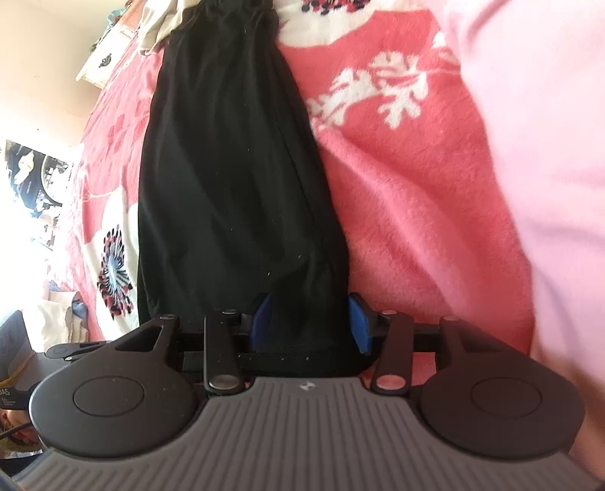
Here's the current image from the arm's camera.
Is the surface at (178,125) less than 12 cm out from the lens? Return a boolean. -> false
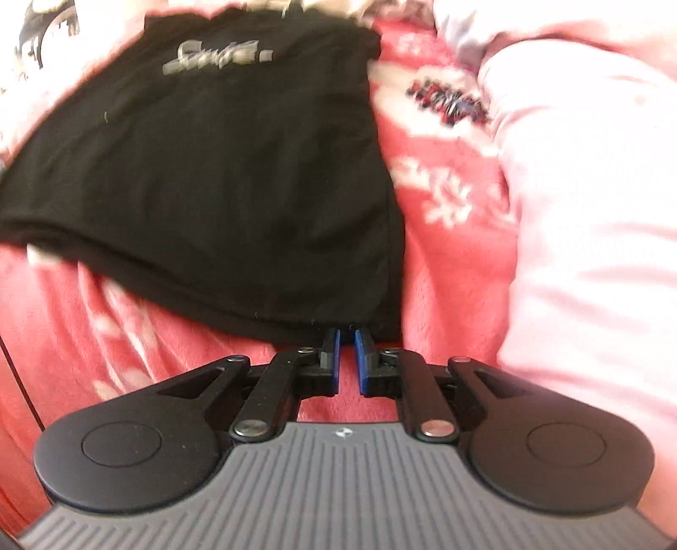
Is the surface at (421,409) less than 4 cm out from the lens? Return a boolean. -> false
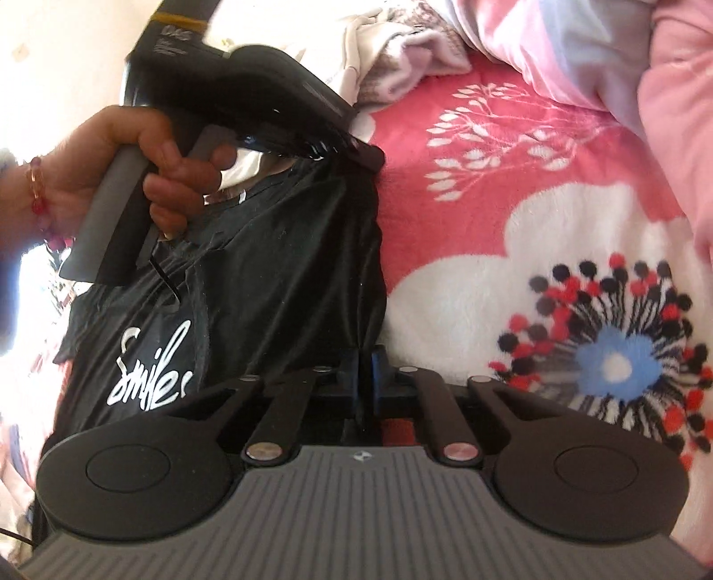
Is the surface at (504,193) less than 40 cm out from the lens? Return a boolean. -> true
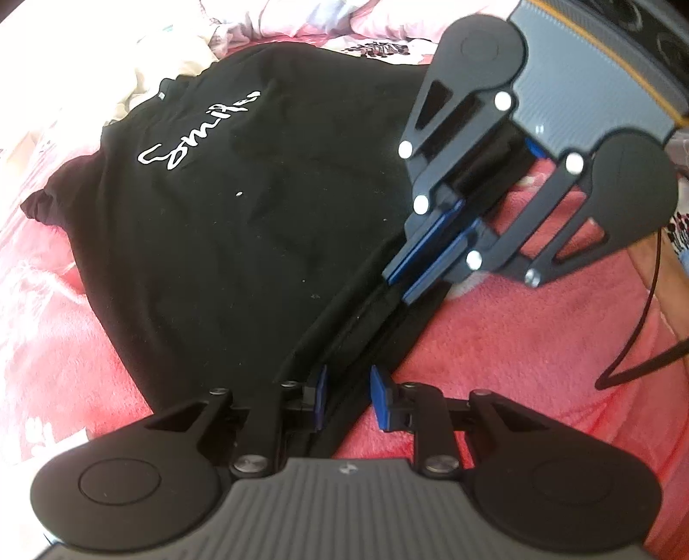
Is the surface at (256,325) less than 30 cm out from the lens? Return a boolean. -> true
